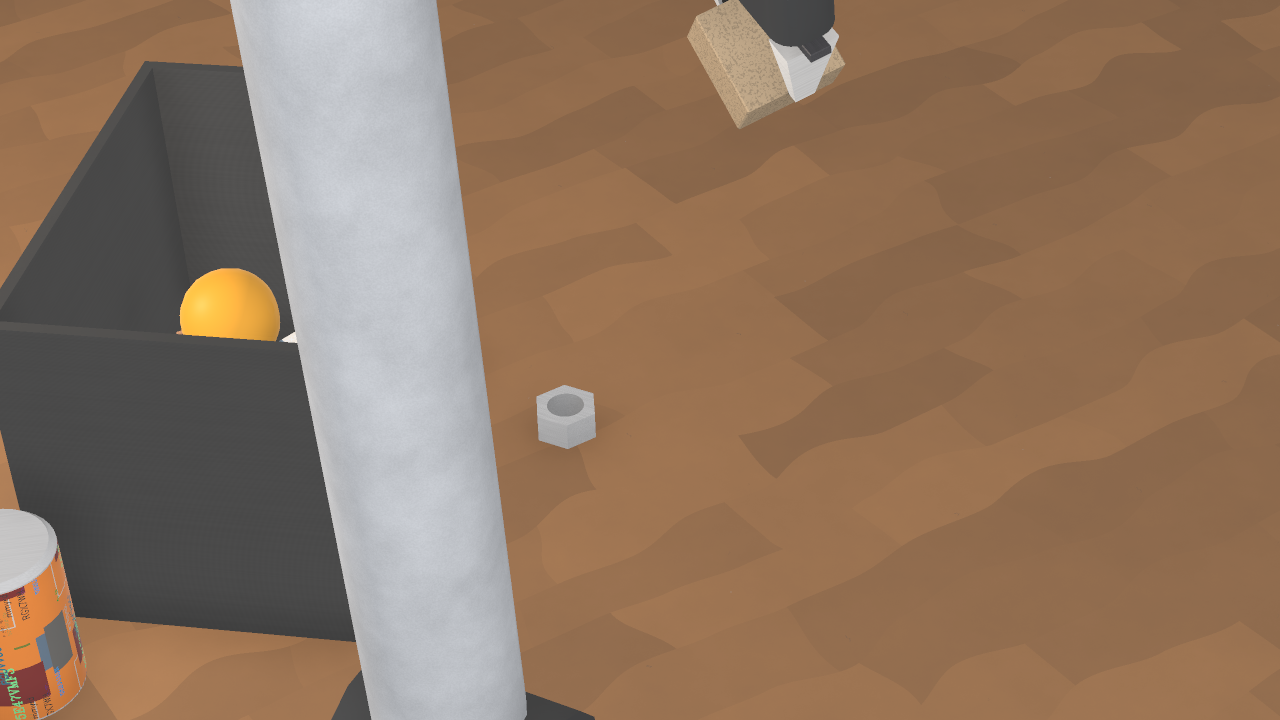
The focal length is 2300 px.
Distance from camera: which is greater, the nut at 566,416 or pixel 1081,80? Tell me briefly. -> That's pixel 1081,80.
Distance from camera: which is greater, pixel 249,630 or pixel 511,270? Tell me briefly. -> That's pixel 511,270.
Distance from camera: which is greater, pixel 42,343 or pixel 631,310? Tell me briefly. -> That's pixel 631,310.
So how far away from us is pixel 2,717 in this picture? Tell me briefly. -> I'd estimate 1.34 m.
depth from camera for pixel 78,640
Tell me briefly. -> Close to 1.36 m.
